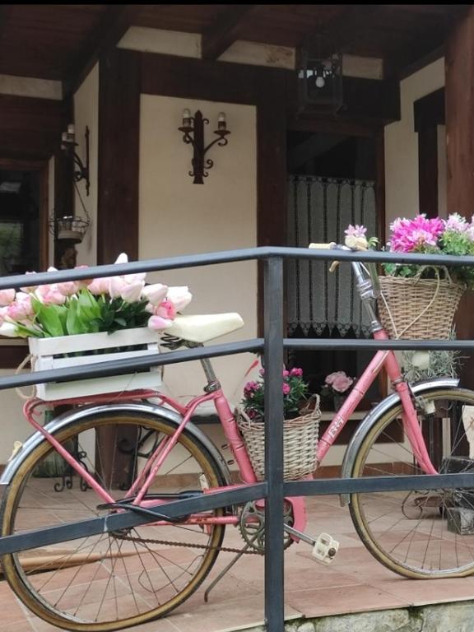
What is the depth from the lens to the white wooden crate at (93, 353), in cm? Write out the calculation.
Edges: (31, 363), (160, 351)
True size across the line of sight ≈ 36.2 cm
Size in pixels = √((160 - 31)² + (363 - 351)²) = 130 px
Focal length ≈ 900 px
Distance from the camera = focal length · true size / size in pixels = 900 · 36.2 / 130 = 250.6 cm
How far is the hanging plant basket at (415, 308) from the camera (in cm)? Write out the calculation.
Edges: (378, 297), (461, 296)
True size across the line of sight ≈ 27.3 cm
Size in pixels = √((461 - 378)² + (297 - 296)²) = 83 px
Distance from the camera = focal length · true size / size in pixels = 900 · 27.3 / 83 = 296.0 cm
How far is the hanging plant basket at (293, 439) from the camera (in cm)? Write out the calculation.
Edges: (312, 395), (311, 474)
True size across the line of sight ≈ 24.1 cm
Size in pixels = √((312 - 311)² + (474 - 395)²) = 79 px
Distance from the camera = focal length · true size / size in pixels = 900 · 24.1 / 79 = 274.6 cm
